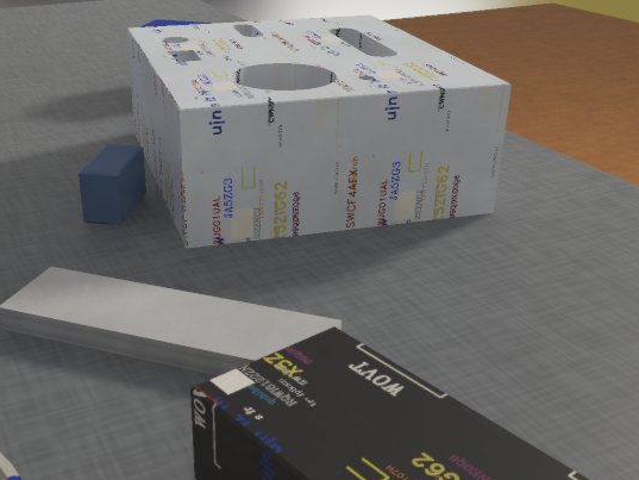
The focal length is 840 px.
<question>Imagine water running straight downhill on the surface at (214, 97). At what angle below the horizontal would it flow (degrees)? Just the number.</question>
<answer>0</answer>
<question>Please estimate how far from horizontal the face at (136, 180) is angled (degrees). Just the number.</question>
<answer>90</answer>
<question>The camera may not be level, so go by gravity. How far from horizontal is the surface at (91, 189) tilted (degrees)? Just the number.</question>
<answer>90</answer>
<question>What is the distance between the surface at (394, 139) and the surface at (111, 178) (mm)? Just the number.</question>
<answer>115</answer>
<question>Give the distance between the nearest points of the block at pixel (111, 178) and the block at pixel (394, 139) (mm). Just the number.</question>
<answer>7</answer>
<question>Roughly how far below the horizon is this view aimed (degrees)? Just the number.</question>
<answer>25</answer>
